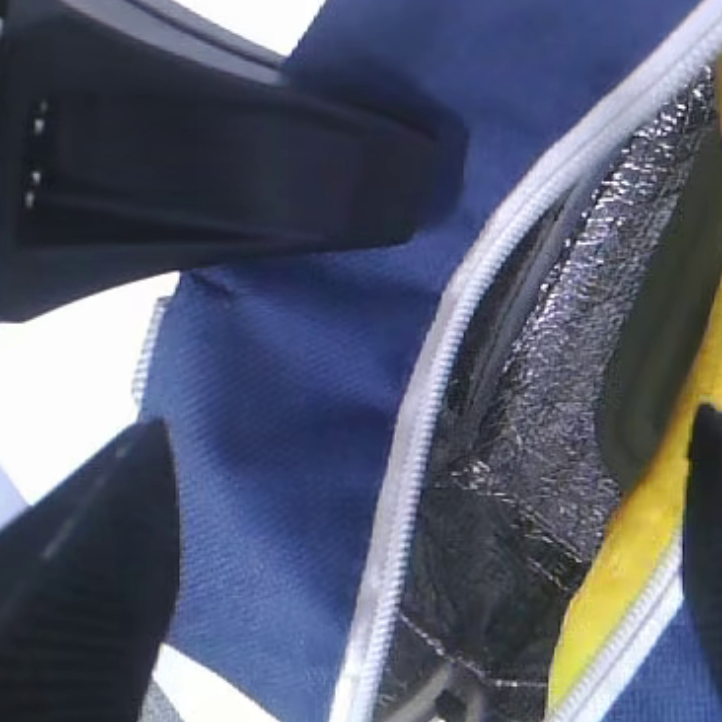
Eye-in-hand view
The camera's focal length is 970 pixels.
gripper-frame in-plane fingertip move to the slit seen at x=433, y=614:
right by 0.003 meters, then down by 0.137 meters
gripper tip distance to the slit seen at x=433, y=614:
0.183 meters
